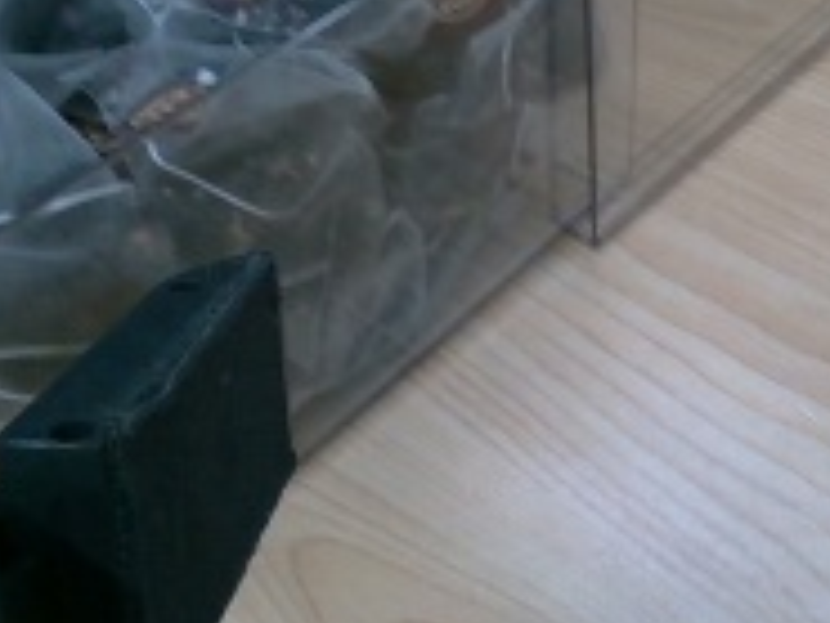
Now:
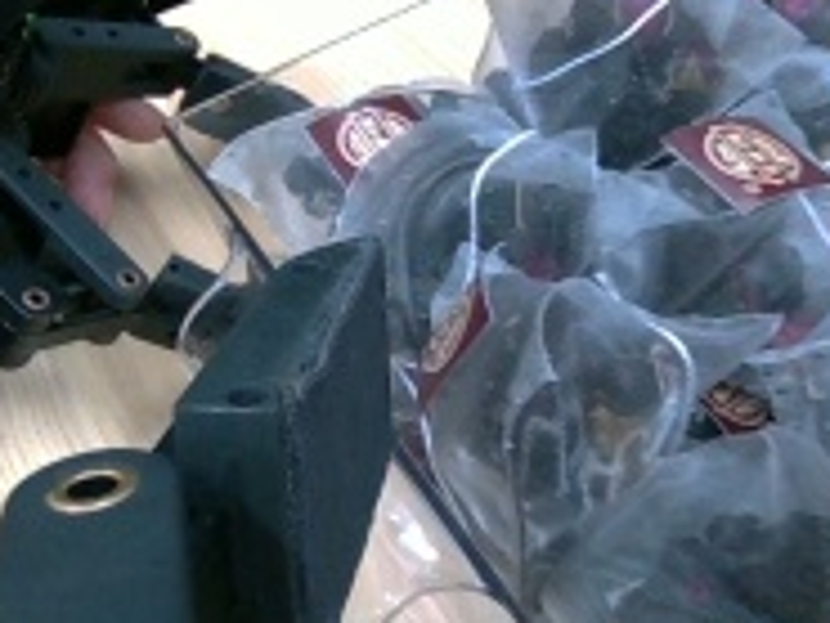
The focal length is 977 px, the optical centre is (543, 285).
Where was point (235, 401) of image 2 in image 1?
on the gripper
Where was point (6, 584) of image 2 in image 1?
on the gripper
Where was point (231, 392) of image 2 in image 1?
on the gripper
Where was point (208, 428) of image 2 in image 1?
on the gripper
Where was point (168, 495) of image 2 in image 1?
on the gripper
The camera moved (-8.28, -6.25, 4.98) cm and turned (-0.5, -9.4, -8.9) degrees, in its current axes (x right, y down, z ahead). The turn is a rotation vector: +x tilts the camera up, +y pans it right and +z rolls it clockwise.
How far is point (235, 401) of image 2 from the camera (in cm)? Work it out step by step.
Same point in image 1: it moves with the camera, so can't triangulate
Depth by eye: about 7.5 cm
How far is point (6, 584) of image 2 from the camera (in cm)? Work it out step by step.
Same point in image 1: it moves with the camera, so can't triangulate
Depth by eye: about 6.0 cm
